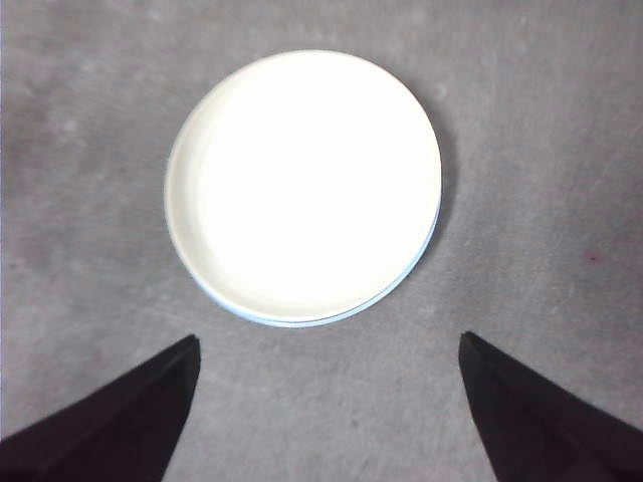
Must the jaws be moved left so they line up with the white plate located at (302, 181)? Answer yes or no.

Yes

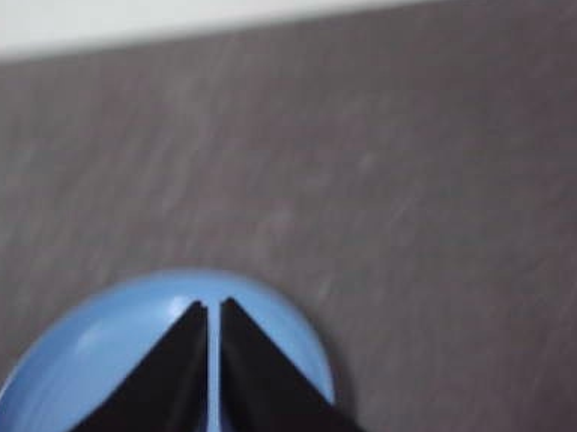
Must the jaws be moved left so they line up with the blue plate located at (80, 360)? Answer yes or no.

Yes

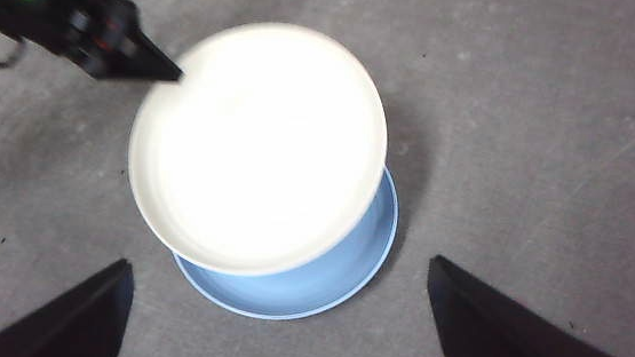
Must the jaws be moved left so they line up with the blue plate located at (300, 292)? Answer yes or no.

No

